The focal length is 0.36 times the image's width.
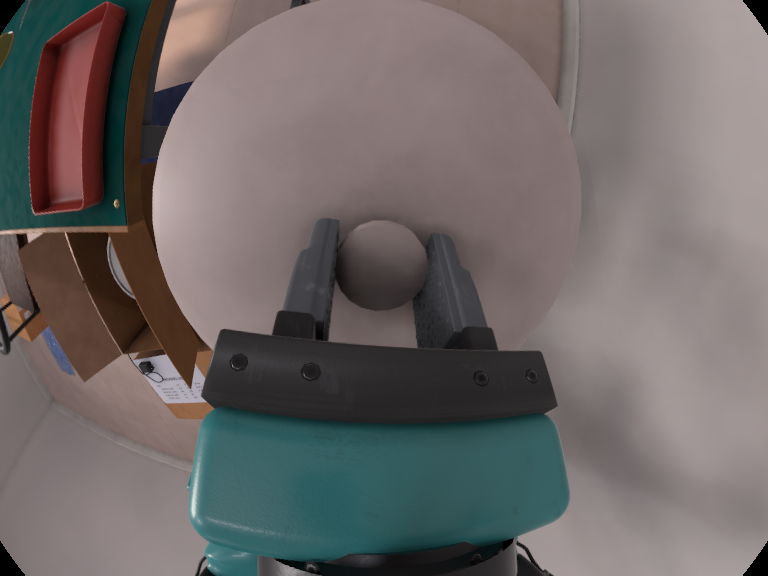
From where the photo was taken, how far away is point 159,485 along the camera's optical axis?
1.334 metres

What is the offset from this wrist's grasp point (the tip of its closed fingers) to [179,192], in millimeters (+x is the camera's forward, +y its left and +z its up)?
(-10, 113, 39)

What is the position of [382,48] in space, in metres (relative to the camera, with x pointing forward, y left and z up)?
(0.099, 0.001, 0.116)

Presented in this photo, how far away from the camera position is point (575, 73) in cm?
63.6

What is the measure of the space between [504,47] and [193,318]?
0.259m

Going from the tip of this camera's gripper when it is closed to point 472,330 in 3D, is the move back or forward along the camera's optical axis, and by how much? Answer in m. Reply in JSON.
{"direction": "back", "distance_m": 0.046}

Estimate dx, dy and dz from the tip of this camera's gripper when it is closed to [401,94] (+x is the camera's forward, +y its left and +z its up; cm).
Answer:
(-2.1, -1.1, 7.7)

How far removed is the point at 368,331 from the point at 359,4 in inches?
7.38

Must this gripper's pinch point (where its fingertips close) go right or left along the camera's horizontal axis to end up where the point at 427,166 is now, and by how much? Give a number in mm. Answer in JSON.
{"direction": "right", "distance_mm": 23}

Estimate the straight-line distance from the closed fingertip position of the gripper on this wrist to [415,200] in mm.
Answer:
34

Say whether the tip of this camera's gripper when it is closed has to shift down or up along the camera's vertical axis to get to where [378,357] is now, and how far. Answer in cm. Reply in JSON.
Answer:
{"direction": "down", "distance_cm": 3.2}

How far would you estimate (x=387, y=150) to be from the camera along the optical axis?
0.120m

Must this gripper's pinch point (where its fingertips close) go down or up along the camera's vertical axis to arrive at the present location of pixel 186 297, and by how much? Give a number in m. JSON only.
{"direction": "down", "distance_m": 0.021}

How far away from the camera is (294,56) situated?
97 millimetres

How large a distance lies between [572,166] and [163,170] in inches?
9.82

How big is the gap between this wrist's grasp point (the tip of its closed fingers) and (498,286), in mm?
80

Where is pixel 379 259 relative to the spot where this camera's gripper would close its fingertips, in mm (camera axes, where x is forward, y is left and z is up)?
(-18, 0, -3)

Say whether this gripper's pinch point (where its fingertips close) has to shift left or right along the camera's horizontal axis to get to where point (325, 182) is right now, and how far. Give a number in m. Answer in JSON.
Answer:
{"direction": "left", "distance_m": 0.026}

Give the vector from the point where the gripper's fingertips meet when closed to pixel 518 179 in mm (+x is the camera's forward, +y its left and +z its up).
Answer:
(3, -77, 45)

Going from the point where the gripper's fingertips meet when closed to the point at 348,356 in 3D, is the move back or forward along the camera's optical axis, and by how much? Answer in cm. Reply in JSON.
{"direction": "back", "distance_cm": 6.5}
